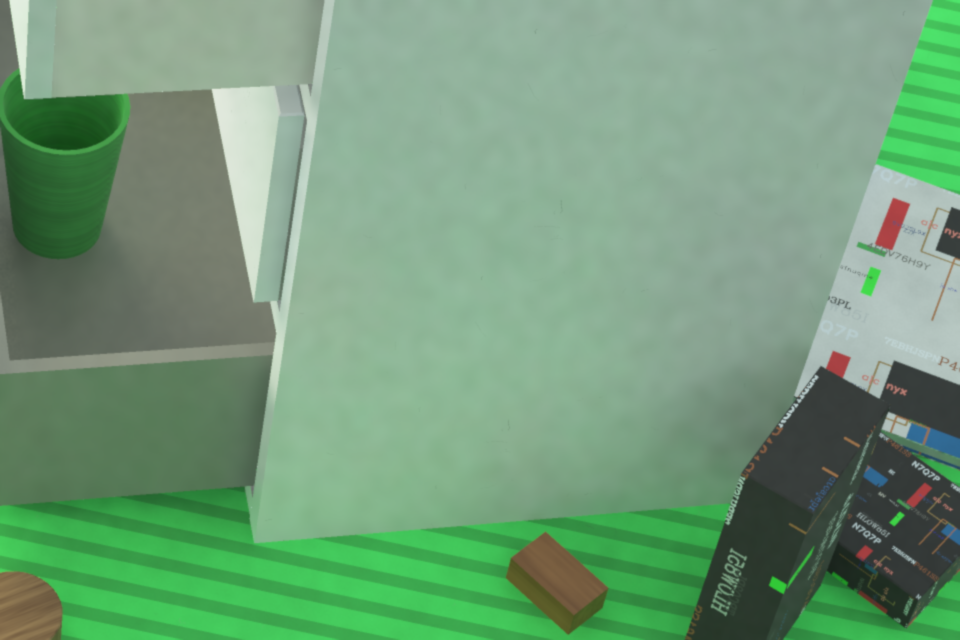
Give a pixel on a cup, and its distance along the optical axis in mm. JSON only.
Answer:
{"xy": [60, 166], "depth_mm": 1729}

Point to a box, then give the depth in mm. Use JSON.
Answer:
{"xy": [789, 513], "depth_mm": 1594}

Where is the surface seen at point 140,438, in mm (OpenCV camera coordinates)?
(-174, 61, 1677)

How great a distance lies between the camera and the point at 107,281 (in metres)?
1.798

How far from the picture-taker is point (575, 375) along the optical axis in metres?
1.663

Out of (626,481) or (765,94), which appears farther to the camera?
(626,481)

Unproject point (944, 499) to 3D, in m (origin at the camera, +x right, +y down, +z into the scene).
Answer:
(0.252, 0.097, 1.772)

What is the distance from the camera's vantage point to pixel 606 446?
1.719 meters

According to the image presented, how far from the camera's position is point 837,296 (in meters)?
1.876

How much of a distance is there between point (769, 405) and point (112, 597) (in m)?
0.357

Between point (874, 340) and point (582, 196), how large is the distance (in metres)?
0.363

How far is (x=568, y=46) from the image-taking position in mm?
1463

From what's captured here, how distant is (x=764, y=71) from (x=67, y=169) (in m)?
0.419

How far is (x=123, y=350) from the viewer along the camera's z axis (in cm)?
177.0

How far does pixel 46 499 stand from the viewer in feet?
5.587

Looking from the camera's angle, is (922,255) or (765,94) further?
(922,255)

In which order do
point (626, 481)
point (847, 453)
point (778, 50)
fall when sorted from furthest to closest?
point (626, 481)
point (847, 453)
point (778, 50)

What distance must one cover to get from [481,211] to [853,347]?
15.02 inches

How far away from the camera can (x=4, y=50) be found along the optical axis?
6.216 ft
